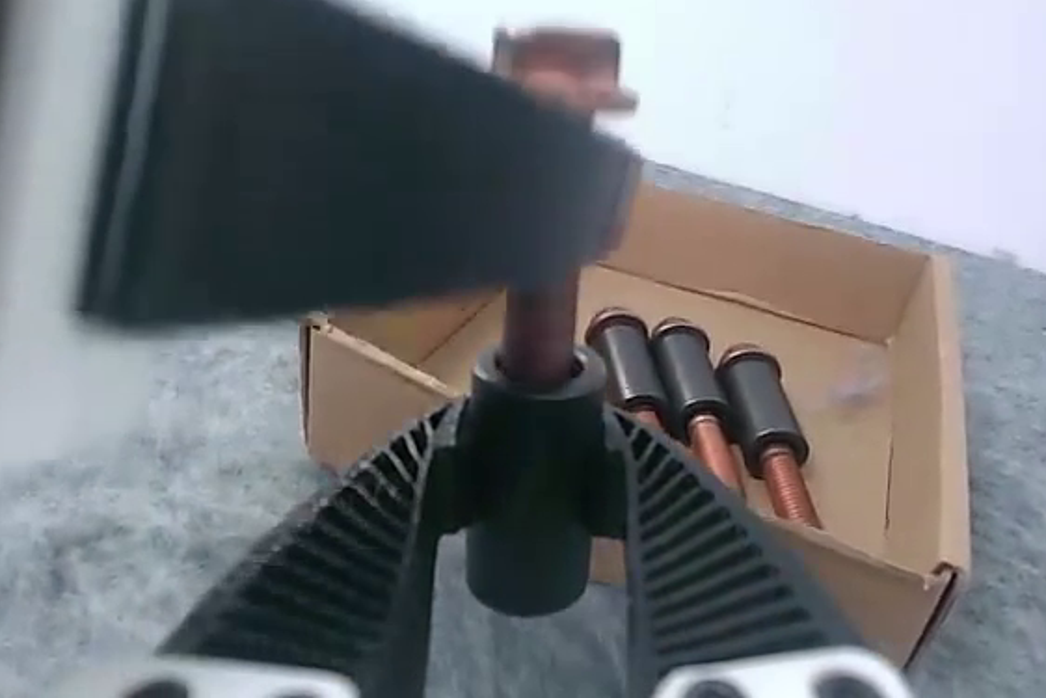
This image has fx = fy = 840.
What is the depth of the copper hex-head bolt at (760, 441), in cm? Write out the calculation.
Real span ≈ 1.7 cm
Edges: (740, 449), (798, 428)
Span in pixels = √((798 − 740)² + (449 − 428)²) = 62 px
Depth = focal length × real span / span in pixels = 840 × 1.7 / 62 = 23.0 cm
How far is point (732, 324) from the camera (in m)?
0.317
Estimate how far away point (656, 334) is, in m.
0.270
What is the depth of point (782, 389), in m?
0.255
